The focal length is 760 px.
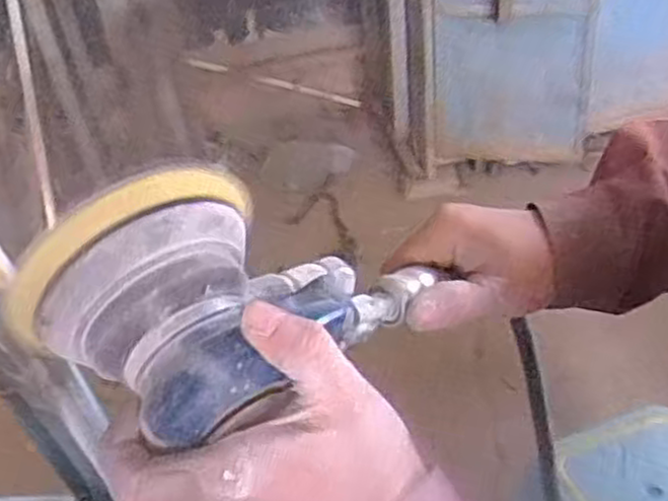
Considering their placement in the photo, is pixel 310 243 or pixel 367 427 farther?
pixel 310 243

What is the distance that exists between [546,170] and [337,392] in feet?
8.696

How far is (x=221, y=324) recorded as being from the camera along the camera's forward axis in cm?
31.7

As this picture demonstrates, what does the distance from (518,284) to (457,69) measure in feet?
7.175

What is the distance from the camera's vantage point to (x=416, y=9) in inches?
91.16

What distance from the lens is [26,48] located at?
2.205 meters

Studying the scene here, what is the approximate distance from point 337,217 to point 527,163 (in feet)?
2.412

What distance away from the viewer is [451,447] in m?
1.718

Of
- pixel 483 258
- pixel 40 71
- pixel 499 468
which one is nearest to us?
pixel 483 258

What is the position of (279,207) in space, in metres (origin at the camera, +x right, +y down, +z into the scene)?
(-0.193, -0.153, 2.690)

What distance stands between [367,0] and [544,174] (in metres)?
0.913

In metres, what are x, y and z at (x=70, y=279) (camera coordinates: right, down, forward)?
(-0.106, 0.012, 0.308)

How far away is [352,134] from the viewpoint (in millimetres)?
2909

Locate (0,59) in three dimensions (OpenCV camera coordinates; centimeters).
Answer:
(-111.5, -63.9, 256.1)

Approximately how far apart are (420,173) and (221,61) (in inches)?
33.68

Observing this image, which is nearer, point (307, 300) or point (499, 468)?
point (307, 300)

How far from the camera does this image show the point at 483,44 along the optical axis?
2.416 metres

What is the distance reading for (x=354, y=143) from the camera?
2884 mm

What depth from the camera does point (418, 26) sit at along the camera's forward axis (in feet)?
7.724

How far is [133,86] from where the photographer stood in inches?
87.25

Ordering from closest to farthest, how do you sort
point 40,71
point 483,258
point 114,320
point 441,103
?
1. point 114,320
2. point 483,258
3. point 40,71
4. point 441,103

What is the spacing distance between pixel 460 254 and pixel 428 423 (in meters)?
1.371
